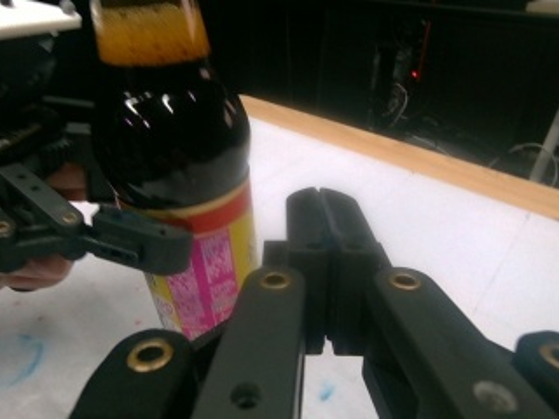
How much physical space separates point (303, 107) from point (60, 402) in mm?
1394

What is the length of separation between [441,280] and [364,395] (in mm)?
118

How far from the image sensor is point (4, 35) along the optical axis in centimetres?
14.3

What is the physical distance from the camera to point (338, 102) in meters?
1.509

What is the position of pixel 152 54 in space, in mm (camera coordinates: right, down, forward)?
(-43, -53, 131)

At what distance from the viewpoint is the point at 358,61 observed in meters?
1.465

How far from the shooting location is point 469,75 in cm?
163.8

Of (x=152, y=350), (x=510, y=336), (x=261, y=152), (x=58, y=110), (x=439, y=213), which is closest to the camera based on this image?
(x=152, y=350)

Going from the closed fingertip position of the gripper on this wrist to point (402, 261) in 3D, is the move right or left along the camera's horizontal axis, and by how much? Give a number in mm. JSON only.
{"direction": "right", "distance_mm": 90}

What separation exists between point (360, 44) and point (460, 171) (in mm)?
1139

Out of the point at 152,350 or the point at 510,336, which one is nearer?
the point at 152,350

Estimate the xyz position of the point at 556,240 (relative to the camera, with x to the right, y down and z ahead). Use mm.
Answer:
(243, 27, 326)

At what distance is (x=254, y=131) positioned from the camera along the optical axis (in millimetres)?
524

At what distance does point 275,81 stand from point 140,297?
128.7 cm

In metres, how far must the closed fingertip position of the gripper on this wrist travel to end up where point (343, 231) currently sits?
0.026

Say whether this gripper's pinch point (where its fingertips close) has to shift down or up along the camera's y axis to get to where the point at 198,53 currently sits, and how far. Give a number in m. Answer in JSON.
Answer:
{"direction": "up", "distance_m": 0.064}

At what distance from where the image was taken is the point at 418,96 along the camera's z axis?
1902 millimetres

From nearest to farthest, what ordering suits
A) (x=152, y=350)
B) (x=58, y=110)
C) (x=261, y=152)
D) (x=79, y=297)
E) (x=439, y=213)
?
1. (x=152, y=350)
2. (x=58, y=110)
3. (x=79, y=297)
4. (x=439, y=213)
5. (x=261, y=152)

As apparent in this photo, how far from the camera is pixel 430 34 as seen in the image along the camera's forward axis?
1756mm

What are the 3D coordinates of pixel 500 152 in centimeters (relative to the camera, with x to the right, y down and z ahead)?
(95.5, -24.6, 161.1)

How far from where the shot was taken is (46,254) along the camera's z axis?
0.145m

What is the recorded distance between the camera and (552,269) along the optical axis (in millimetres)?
298

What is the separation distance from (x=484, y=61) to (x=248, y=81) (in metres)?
0.979

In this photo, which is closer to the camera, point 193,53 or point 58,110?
point 193,53

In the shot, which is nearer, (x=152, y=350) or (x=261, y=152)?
(x=152, y=350)

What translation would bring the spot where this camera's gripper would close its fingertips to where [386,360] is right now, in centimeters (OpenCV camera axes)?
(0.9, 2.3, -4.0)
